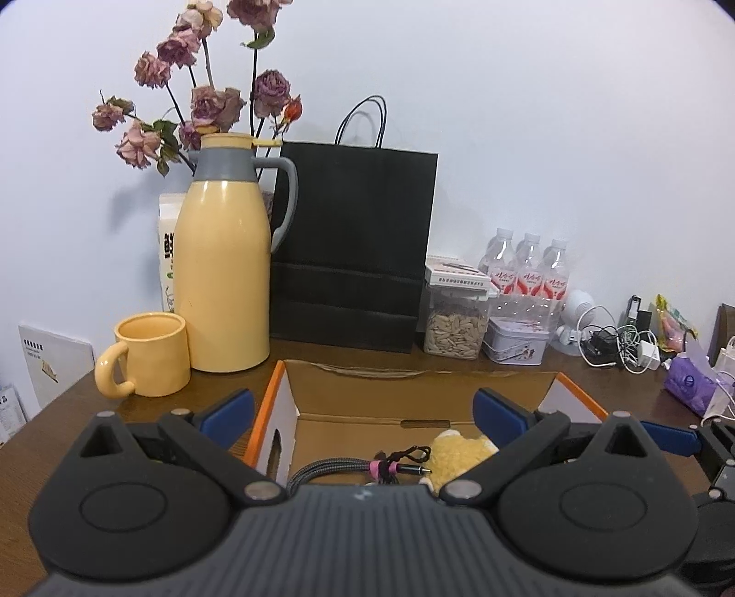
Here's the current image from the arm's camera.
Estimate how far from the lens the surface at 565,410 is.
Roughly 13 in
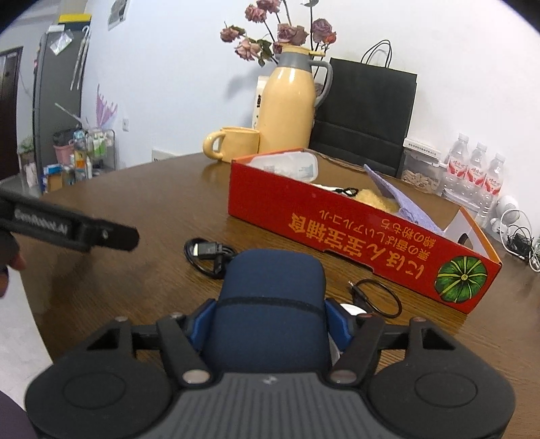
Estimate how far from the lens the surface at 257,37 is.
Roughly 28 in
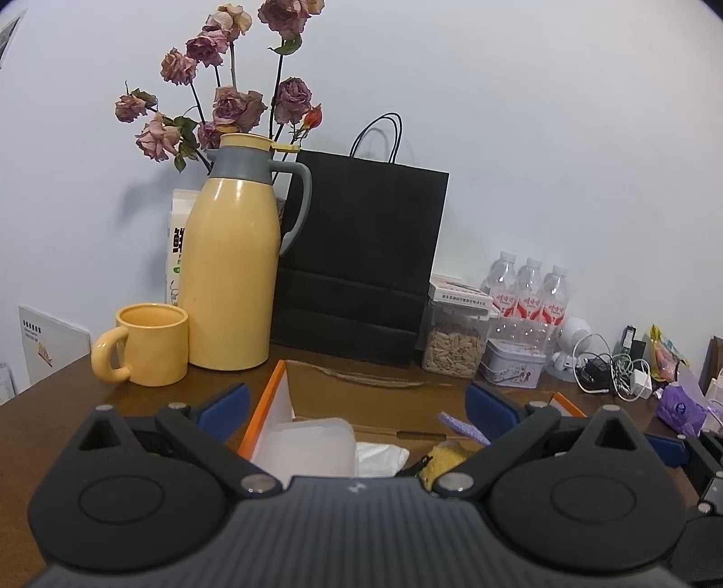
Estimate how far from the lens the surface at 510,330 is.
Roughly 24 in
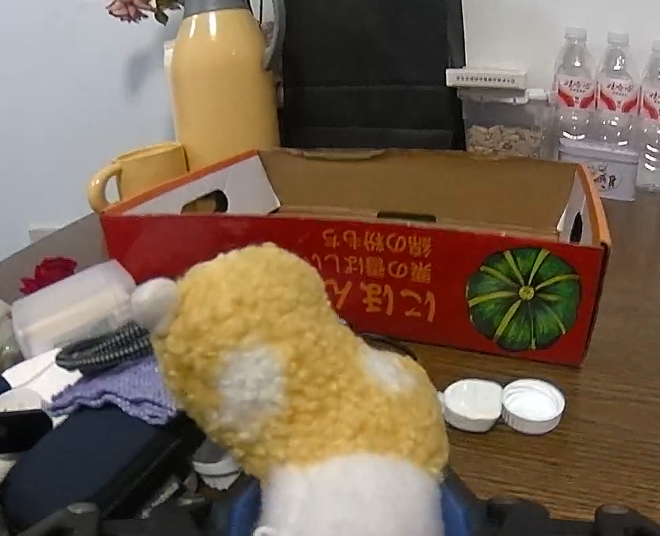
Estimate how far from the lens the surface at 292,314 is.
Roughly 5 in
